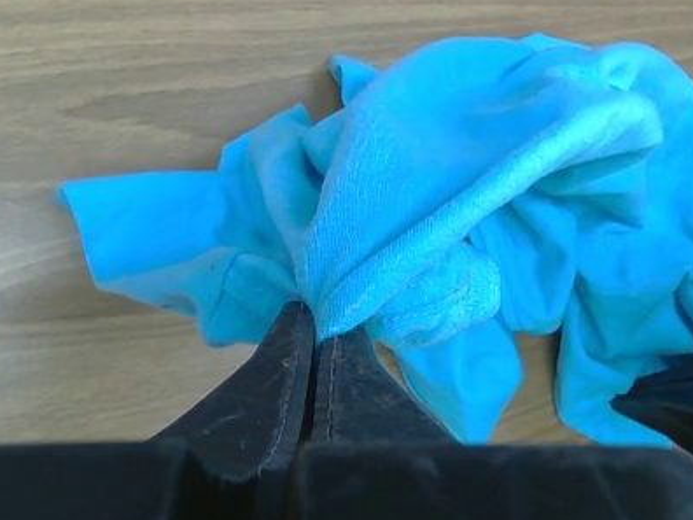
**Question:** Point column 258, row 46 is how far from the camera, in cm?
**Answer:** 31.1 cm.

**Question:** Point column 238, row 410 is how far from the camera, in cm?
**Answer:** 8.8 cm.

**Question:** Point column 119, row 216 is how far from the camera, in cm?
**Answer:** 26.3 cm.

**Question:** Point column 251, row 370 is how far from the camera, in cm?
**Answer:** 10.3 cm.

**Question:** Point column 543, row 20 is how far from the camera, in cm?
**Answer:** 37.6 cm.

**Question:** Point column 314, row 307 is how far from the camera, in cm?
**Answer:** 13.3 cm.

